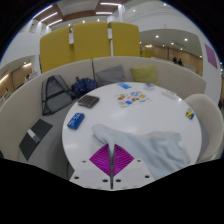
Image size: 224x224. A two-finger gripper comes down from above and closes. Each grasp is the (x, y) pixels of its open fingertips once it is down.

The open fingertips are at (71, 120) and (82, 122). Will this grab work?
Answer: Yes

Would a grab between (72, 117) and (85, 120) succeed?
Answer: Yes

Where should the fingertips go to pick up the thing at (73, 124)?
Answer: [[66, 125], [81, 125]]

